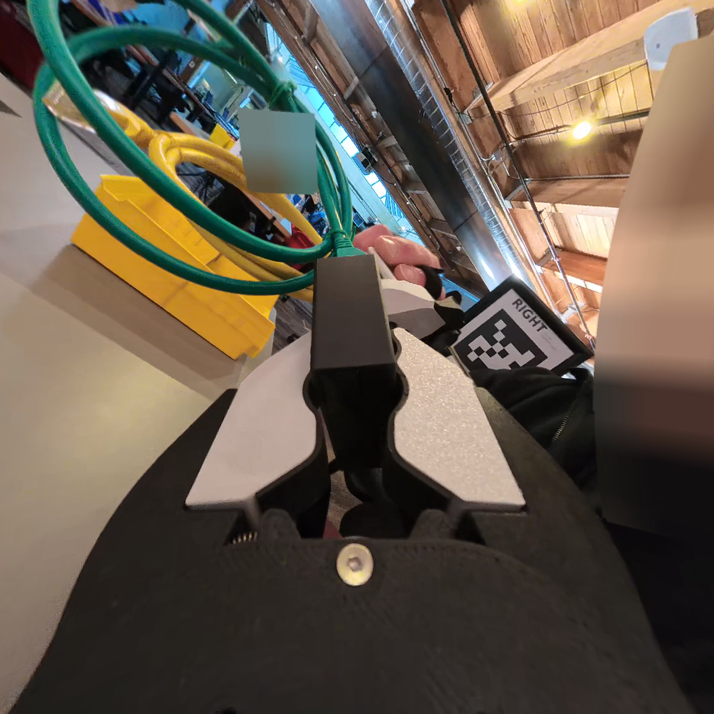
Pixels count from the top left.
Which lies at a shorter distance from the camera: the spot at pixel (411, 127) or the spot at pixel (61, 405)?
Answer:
spot at pixel (61, 405)
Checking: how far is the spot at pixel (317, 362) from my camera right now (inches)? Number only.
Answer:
3.5
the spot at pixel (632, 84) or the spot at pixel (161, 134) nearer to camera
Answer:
spot at pixel (161, 134)
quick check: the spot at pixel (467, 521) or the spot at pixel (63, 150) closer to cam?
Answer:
spot at pixel (467, 521)
